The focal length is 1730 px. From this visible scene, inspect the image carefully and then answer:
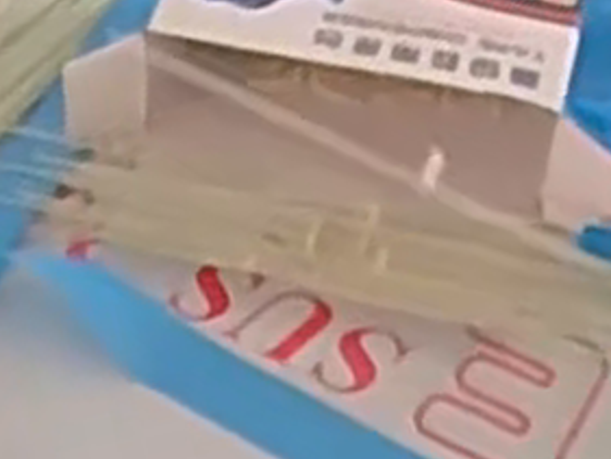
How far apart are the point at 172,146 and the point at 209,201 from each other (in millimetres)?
38

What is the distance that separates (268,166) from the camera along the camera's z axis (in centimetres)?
89.0

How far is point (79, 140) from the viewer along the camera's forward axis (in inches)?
35.41

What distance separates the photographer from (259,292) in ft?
2.794

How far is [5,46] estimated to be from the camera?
3.086 feet

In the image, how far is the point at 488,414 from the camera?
81.6 cm

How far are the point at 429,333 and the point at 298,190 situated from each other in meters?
0.097

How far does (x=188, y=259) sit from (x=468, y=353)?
14.5cm

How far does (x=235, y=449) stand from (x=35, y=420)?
0.305ft

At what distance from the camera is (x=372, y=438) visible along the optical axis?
805mm

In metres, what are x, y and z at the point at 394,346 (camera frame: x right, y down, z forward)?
(0.042, 0.056, 0.843)

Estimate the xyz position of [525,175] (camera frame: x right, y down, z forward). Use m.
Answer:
(0.111, -0.028, 0.904)

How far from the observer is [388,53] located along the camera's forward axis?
34.01 inches

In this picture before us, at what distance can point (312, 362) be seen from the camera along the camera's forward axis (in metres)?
0.829

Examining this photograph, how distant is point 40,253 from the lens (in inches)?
33.21

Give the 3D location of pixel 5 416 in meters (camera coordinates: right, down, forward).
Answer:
(-0.138, 0.087, 0.792)

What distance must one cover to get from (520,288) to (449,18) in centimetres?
14.0
